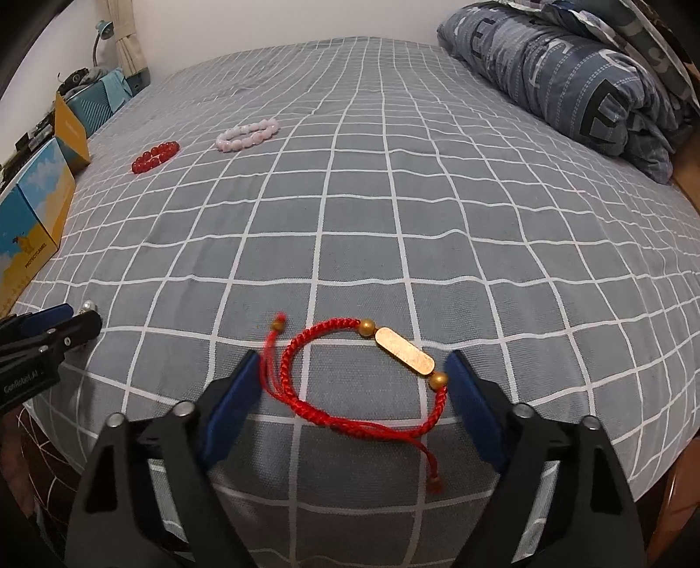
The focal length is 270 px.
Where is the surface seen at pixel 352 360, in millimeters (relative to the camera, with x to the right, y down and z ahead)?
(-2, 32, 111)

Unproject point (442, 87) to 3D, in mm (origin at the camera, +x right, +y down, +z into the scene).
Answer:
(195, -448, 468)

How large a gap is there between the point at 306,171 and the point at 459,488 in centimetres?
23.1

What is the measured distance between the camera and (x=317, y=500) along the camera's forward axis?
0.08 m

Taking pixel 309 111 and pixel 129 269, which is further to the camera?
pixel 309 111

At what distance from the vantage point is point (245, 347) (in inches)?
4.57

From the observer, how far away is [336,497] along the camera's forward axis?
0.08m

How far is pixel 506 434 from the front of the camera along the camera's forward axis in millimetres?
61

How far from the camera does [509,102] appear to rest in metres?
0.47

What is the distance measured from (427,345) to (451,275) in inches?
1.85

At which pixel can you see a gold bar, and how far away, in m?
(404, 351), 0.109 m

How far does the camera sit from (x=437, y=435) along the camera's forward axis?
0.298ft

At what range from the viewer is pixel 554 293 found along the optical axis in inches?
5.30

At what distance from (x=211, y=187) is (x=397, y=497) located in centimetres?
25.0

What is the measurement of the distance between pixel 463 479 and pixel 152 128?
71.8 centimetres

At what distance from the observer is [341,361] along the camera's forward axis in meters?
0.11

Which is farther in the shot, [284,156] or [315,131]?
[315,131]

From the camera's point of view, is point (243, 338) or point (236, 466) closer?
point (236, 466)
